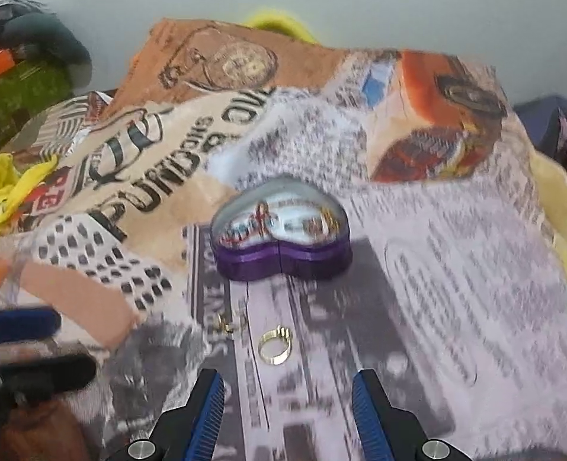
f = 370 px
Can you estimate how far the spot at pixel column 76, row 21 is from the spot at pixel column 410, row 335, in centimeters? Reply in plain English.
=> The estimated distance from the spot at pixel column 76, row 21 to the spot at pixel column 410, row 335 is 189.0 centimeters.
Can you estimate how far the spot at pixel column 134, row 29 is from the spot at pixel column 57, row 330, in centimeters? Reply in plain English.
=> The estimated distance from the spot at pixel column 134, row 29 to the spot at pixel column 57, row 330 is 164.6 centimeters.
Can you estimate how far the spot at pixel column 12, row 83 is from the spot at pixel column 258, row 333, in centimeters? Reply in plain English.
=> The estimated distance from the spot at pixel column 12, row 83 to the spot at pixel column 258, row 333 is 166.7 centimeters.
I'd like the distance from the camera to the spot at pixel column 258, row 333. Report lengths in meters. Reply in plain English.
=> From where the picture was taken, the spot at pixel column 258, row 333 is about 0.225 meters away.
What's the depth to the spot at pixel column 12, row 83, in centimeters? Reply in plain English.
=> The camera sees the spot at pixel column 12, row 83 at a depth of 117.7 centimeters.
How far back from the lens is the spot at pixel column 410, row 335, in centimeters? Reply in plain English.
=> Measured from the camera, the spot at pixel column 410, row 335 is 21.2 centimeters away.
